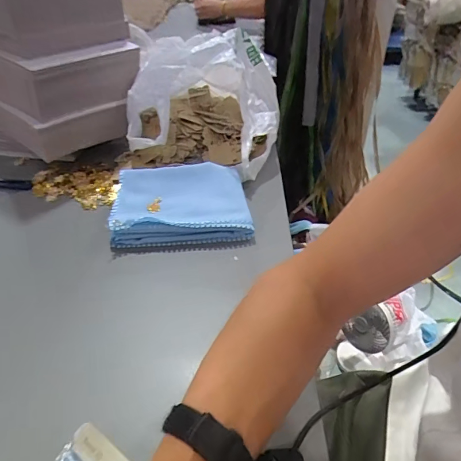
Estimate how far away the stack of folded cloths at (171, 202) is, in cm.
57.5
